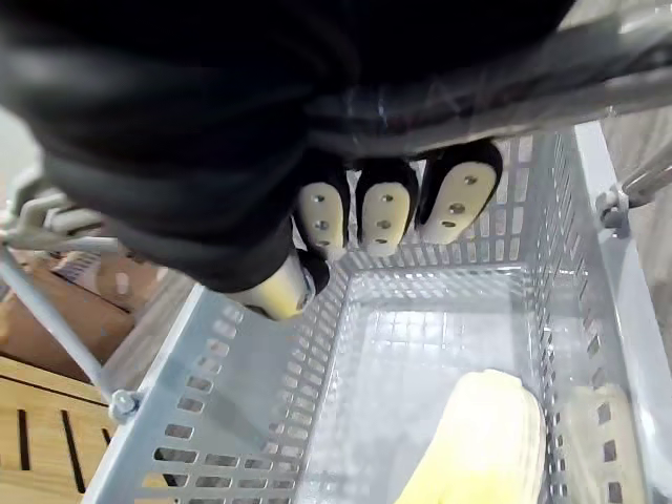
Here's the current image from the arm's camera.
The spot at pixel x=127, y=470 lies at roughly 16.1 centimeters from the camera.
The spot at pixel x=239, y=422 lies at roughly 24.7 centimeters from the camera.
The spot at pixel x=580, y=253 lies at roughly 14.9 centimeters from the camera.
The spot at pixel x=511, y=237 lies at roughly 31.3 centimeters from the camera.
The spot at pixel x=384, y=307 lies at roughly 38.1 centimeters from the camera.
